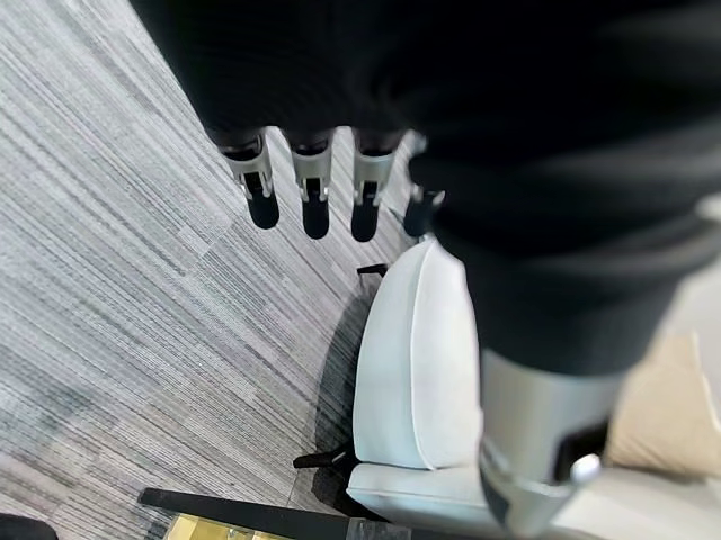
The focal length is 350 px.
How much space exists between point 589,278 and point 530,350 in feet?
0.066

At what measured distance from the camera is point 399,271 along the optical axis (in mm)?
835

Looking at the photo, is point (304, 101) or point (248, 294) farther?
point (248, 294)

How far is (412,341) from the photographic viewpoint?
0.633 metres

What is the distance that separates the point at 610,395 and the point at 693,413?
0.894 meters

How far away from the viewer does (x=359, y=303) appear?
100.4 centimetres

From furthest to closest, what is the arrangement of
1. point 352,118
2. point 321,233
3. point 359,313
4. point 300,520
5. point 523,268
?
point 359,313
point 300,520
point 321,233
point 352,118
point 523,268

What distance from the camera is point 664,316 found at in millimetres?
68

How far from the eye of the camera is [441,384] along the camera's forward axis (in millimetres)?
575

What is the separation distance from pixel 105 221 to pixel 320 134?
625mm

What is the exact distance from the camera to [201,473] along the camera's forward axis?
57.6cm

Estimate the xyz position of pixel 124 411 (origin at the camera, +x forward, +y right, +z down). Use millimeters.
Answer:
(524, -362, 181)

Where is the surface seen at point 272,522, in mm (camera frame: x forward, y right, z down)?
(326, -87, 217)

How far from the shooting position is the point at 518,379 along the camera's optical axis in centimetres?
7.7

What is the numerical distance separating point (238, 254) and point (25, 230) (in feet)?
1.089

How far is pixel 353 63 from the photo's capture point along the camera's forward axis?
6.2 cm

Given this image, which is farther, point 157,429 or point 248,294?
point 248,294

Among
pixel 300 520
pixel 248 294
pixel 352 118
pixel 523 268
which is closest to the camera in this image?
pixel 523 268

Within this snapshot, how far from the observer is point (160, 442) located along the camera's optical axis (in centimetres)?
54.7

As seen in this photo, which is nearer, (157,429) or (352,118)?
(352,118)

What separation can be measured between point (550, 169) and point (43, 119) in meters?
0.772

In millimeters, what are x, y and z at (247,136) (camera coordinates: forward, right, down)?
(97, -33, -43)

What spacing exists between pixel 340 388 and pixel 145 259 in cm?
50.6
